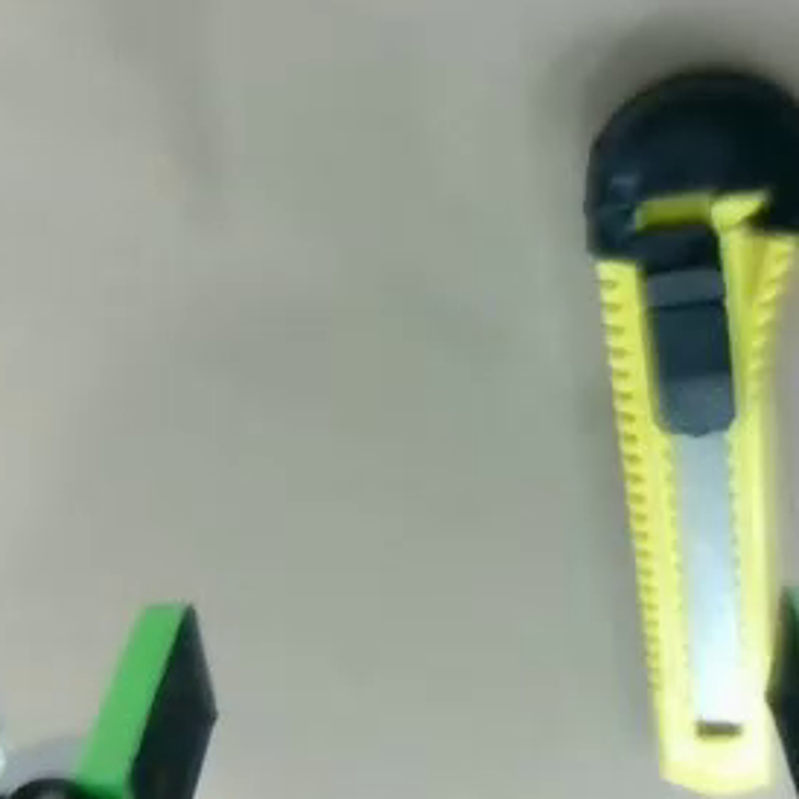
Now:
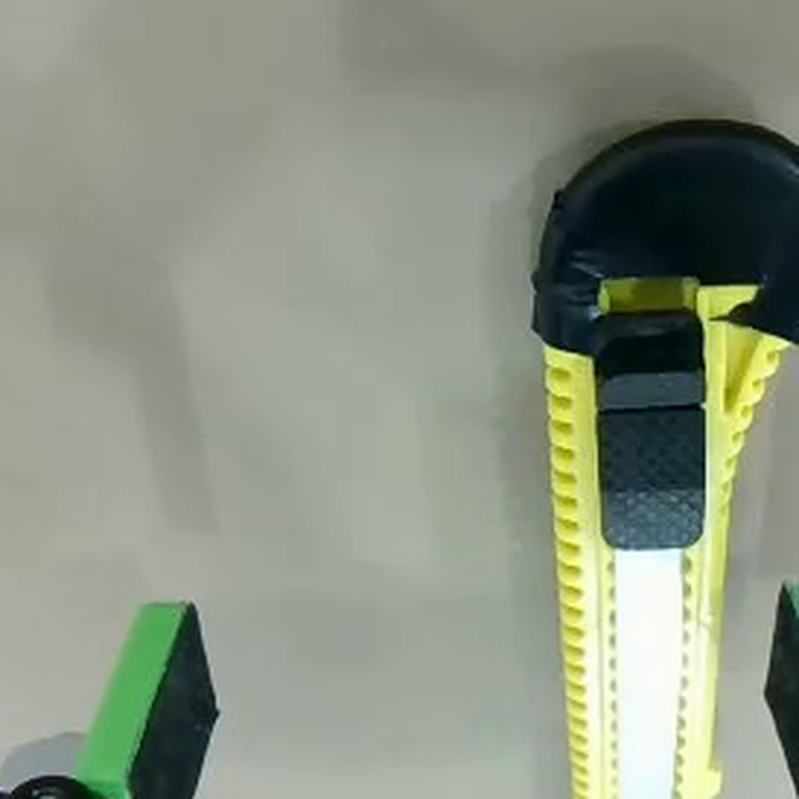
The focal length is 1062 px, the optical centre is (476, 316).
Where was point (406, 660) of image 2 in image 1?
[502, 564]
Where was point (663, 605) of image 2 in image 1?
[713, 488]
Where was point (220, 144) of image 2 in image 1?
[331, 117]
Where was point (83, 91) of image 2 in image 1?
[221, 83]
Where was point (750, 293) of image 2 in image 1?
[755, 204]
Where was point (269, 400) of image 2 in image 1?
[379, 330]
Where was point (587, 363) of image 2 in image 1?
[630, 271]
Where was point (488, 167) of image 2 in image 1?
[543, 122]
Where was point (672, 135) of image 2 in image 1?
[680, 80]
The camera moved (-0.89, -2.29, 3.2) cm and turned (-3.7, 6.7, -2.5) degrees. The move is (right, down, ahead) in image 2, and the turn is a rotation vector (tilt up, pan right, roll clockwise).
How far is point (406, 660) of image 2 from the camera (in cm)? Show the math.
In image 1: (502, 564)
Lens distortion: too large to triangulate
Depth by eye ≈ 17.1 cm
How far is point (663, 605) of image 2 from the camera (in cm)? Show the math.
In image 1: (713, 488)
Lens distortion: too large to triangulate
Depth by eye ≈ 15.0 cm
